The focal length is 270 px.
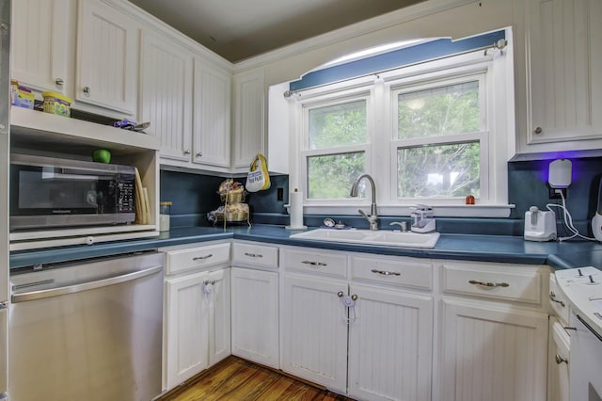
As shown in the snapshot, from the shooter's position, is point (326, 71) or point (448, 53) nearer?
point (448, 53)

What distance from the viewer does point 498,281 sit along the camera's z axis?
3.69 feet

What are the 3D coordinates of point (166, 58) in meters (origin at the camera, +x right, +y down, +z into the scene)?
(-0.93, -0.97, 1.85)

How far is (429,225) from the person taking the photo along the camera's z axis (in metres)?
1.72

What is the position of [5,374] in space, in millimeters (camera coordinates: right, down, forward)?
(-966, 567, 879)

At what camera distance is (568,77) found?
1.32 metres

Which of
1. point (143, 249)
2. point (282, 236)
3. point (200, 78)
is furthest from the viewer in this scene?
point (200, 78)

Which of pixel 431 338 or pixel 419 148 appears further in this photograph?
pixel 419 148

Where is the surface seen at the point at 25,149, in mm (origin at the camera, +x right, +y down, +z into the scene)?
(-1465, -273, 1434)

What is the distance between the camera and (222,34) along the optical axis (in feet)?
7.54

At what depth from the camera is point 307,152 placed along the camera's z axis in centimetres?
238

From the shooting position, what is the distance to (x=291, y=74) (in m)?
2.06

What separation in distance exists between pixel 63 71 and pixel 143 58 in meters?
0.46

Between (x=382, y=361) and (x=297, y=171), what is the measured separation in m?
1.57

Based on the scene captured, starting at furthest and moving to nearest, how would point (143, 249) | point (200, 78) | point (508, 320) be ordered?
point (200, 78), point (143, 249), point (508, 320)

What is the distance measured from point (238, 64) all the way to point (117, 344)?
84.5 inches

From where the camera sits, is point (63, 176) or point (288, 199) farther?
point (288, 199)

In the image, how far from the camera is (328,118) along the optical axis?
2.35 meters

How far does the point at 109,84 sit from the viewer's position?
1547mm

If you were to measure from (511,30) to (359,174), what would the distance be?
1.20 metres

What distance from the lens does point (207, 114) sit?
2154mm

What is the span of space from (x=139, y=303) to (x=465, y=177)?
2083mm

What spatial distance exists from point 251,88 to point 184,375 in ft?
6.85
